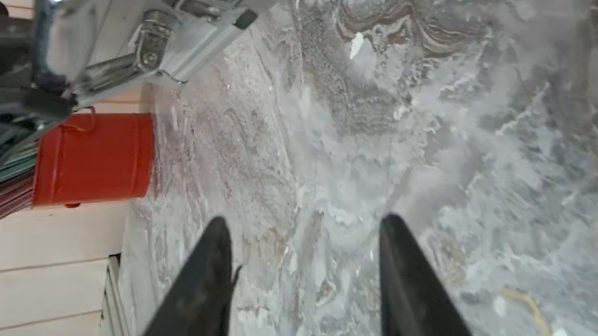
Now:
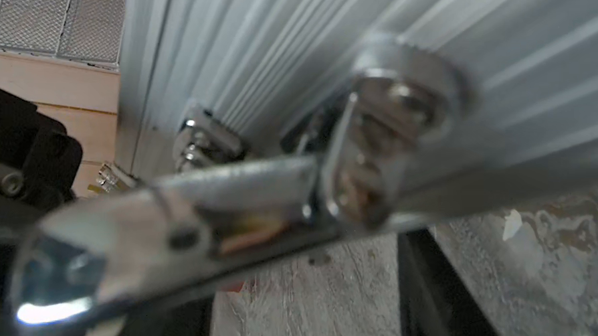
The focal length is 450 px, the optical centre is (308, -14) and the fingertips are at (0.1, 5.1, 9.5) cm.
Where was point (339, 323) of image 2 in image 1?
[229, 181]
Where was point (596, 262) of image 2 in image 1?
[411, 48]
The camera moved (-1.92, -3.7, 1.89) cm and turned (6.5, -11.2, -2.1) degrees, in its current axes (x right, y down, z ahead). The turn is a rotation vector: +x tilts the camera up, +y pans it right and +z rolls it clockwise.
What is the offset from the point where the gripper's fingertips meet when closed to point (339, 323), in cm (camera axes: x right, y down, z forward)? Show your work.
Same point in image 1: (229, 181)
Lens distortion: small, but non-square pixels can throw off triangulation
Depth ≈ 28.5 cm
Right of the camera ≈ 2.0 cm
Down from the camera ≈ 20.0 cm
Offset = (right, down, depth) - fingertips = (2.0, 20.0, 28.5) - (0.1, 5.1, 9.5) = (1.9, 14.9, 19.0) cm
Would the fingertips close on that exact spot? no
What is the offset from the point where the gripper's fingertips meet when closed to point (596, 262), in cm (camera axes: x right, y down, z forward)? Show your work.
Same point in image 1: (411, 48)
Lens distortion: small, but non-square pixels can throw off triangulation
Depth ≈ 14.1 cm
Right of the camera ≈ 9.1 cm
Down from the camera ≈ 8.1 cm
Offset = (right, down, depth) - fingertips = (9.1, 8.1, 14.1) - (0.1, 5.1, 9.5) = (9.0, 3.0, 4.6) cm
Would the fingertips close on that exact spot? no
